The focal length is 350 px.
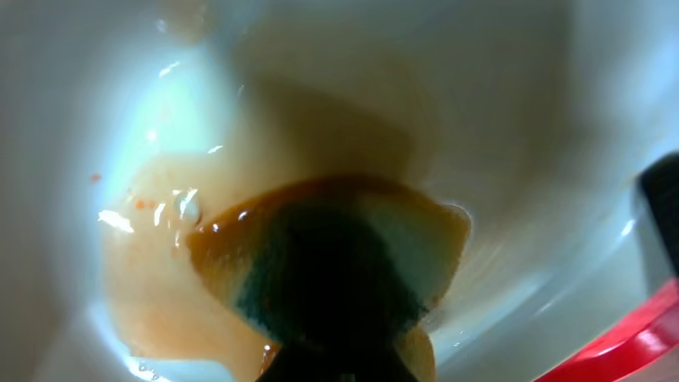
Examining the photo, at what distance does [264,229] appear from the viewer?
87 mm

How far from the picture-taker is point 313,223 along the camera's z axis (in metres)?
0.09
